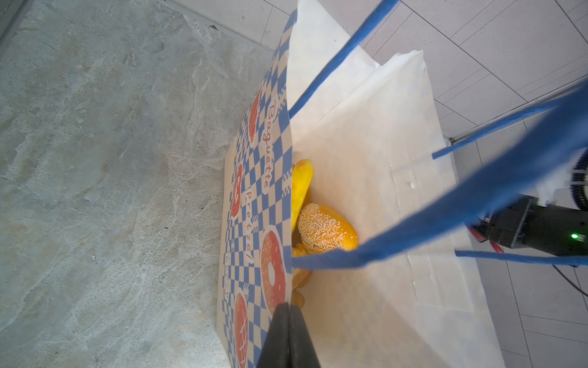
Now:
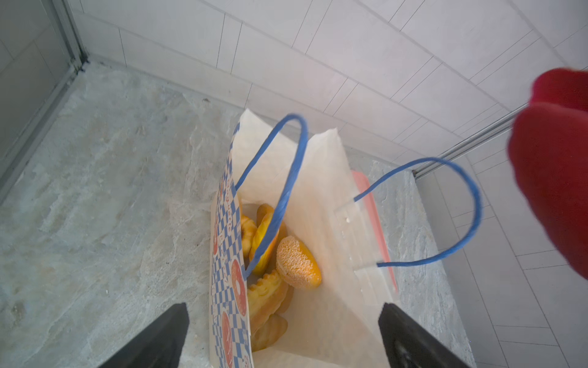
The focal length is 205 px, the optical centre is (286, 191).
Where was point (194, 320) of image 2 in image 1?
[198, 294]
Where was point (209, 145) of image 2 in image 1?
[217, 86]
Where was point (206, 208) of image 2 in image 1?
[213, 165]
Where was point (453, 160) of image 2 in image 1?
[504, 128]
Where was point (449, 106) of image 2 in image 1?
[525, 54]
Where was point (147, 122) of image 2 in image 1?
[138, 49]
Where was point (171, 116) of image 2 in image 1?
[168, 44]
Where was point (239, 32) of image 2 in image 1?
out of view
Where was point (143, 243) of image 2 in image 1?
[137, 203]
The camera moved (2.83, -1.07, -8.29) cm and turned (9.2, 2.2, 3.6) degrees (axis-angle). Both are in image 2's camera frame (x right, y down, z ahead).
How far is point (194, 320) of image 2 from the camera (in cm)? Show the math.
Same point in image 1: (198, 294)
Lens distortion: small, but non-square pixels can throw off triangulation
Estimated depth ≈ 35.8 cm
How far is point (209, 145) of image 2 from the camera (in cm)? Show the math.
Same point in image 1: (217, 86)
Lens distortion: small, but non-square pixels can throw off triangulation
Estimated depth ≈ 50.9 cm
